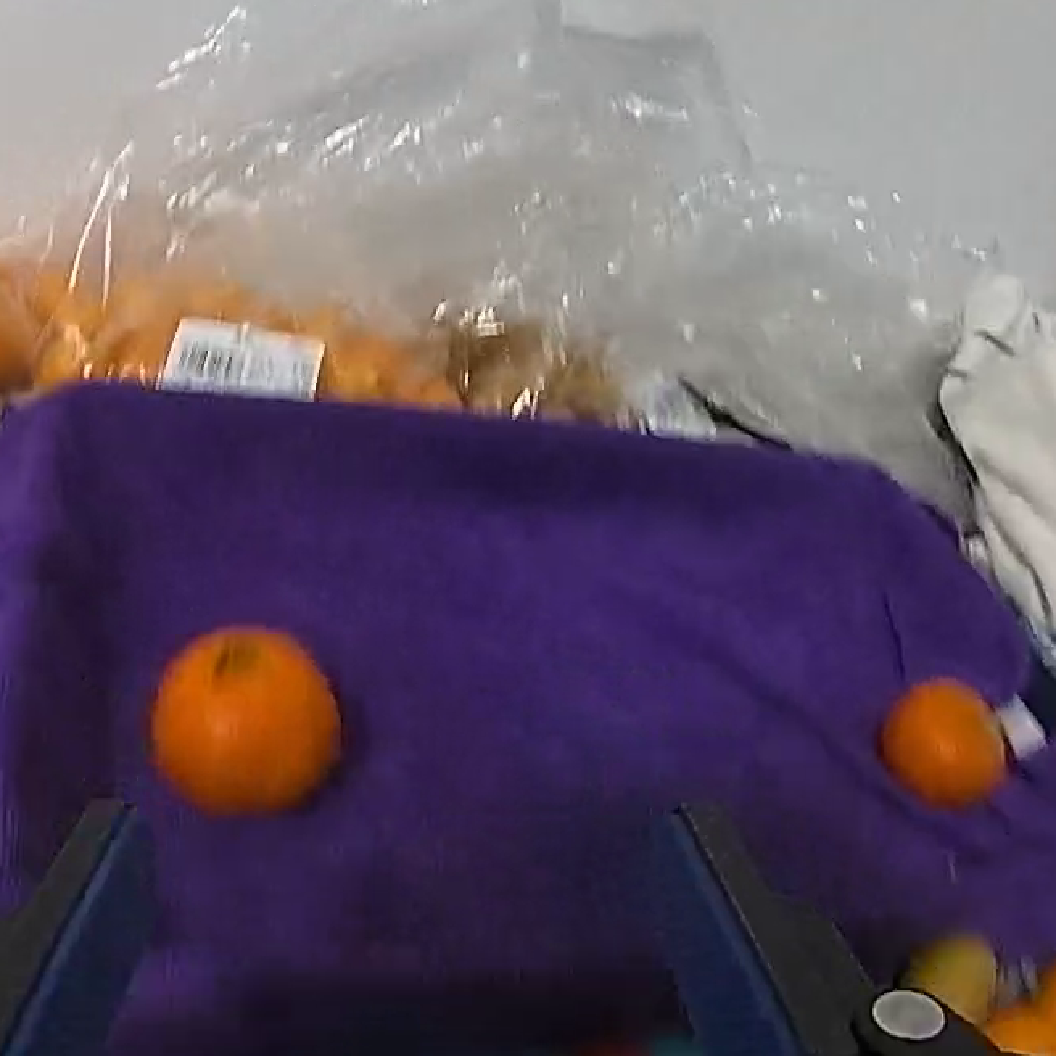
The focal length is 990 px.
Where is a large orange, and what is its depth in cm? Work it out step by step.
Pixel: (245, 710)
Edge pixels: (152, 721), (340, 721)
Size in the image = 340 - 152 = 188 px
Physical size: about 4.3 cm
Distance from the camera = focal length * physical size / size in the image = 990 * 4.3 / 188 = 22.6 cm
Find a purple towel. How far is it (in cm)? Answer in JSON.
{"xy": [559, 630], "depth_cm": 31.0}
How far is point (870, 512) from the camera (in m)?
0.38
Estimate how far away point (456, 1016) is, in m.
0.17
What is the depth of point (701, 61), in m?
0.41
